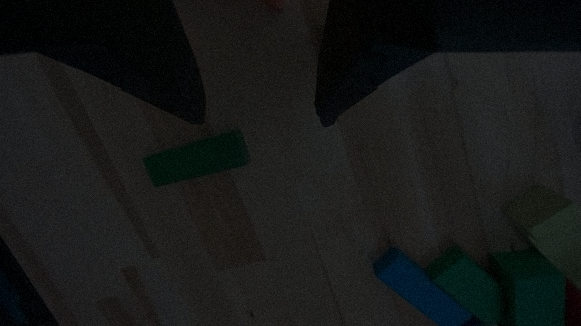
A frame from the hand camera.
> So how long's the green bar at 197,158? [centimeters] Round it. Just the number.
8
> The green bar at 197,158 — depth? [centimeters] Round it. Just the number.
21
